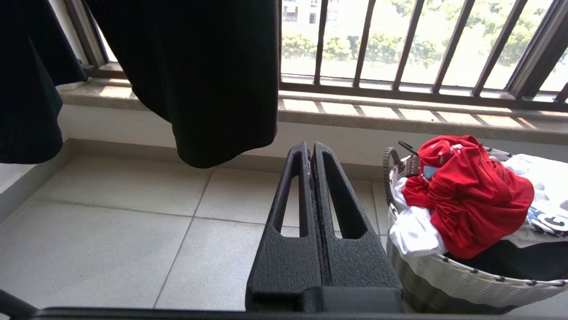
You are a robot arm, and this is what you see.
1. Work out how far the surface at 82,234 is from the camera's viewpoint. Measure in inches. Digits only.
34.2
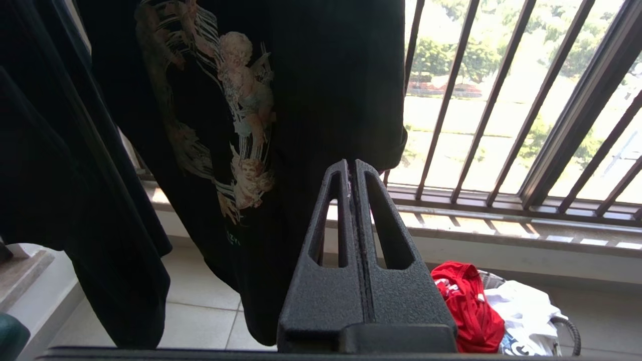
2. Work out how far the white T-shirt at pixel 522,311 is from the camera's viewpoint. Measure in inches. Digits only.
32.0
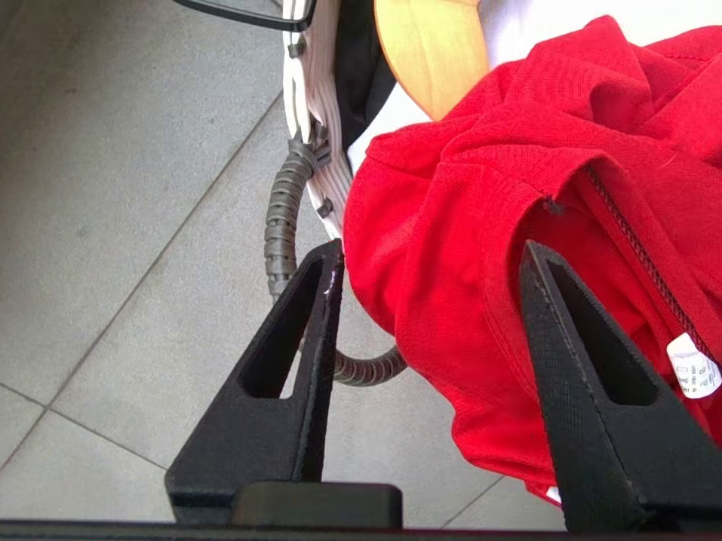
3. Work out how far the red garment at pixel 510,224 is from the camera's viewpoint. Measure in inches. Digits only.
5.7
